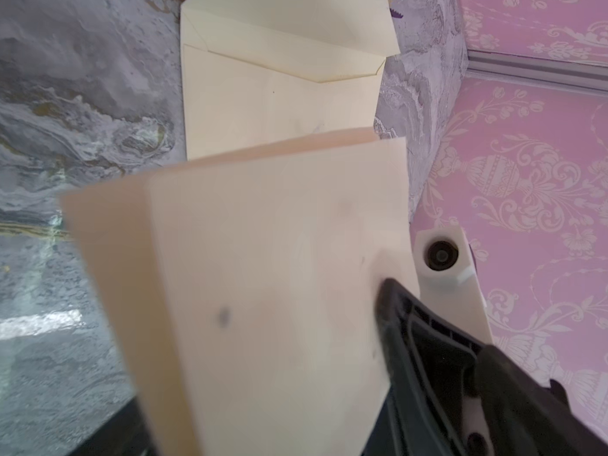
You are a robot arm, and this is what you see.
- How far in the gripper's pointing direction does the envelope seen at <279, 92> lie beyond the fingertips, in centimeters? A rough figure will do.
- 16cm
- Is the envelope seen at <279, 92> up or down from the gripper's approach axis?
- Up
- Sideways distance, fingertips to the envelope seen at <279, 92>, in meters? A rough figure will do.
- Left: 0.04m
